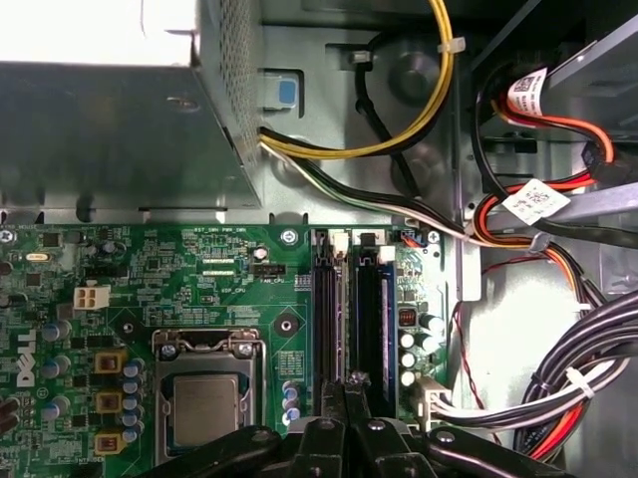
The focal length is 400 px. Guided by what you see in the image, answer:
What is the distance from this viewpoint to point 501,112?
6.42 inches

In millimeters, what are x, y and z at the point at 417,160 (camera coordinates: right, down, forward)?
(54, -45, 214)

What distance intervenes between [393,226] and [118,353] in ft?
0.477

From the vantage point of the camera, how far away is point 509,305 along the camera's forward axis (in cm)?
22.0

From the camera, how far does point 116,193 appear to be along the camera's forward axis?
155 mm

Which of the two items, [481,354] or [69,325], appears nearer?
[69,325]

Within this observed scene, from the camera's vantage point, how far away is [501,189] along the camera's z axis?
14.3 centimetres

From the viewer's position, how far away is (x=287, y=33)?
21.2 cm

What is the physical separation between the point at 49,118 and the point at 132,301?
13.2 cm

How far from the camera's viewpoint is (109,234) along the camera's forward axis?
189 mm

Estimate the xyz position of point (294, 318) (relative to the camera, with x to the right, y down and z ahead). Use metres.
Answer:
(-0.011, 0.036, 0.195)

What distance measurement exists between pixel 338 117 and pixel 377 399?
0.144 metres

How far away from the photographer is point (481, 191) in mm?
211

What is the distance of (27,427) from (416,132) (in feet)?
0.720

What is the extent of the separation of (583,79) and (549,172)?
82mm

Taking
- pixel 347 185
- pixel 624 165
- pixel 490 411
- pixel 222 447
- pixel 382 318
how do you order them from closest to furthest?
pixel 222 447 < pixel 624 165 < pixel 490 411 < pixel 382 318 < pixel 347 185

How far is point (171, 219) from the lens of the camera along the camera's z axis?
0.196 meters

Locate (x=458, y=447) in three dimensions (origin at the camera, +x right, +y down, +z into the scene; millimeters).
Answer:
(32, 46, 89)

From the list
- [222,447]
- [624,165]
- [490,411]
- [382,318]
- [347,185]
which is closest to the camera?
[222,447]

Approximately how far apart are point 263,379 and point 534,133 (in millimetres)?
188

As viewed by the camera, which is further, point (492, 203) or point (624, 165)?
point (492, 203)

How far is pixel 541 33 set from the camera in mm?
153

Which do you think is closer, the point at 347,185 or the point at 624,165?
the point at 624,165
